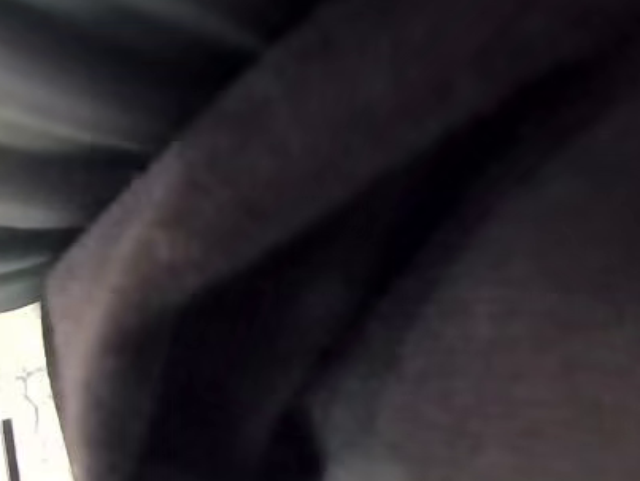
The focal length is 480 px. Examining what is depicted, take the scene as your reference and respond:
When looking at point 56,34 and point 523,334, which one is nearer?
point 56,34

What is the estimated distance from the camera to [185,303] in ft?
0.210

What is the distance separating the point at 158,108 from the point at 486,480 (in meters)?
0.071

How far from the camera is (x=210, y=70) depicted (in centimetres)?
5.9

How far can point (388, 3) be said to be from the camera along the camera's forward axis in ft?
0.173

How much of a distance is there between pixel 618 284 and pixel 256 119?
0.164 feet

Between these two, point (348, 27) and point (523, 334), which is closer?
point (348, 27)

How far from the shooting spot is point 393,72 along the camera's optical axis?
0.056 meters

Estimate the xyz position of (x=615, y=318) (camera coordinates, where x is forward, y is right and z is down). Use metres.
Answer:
(0.066, 0.039, 0.010)

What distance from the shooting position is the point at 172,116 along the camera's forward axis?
0.206ft

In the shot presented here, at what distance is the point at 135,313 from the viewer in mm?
64

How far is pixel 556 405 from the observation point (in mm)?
72

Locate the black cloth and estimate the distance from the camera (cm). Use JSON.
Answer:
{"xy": [501, 365], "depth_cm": 7.6}

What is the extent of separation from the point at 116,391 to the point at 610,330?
0.227ft

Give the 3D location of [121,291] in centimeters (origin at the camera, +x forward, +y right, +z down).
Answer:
(6.3, -2.7, 0.7)

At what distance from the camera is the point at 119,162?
0.222 feet

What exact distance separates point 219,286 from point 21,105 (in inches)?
1.32
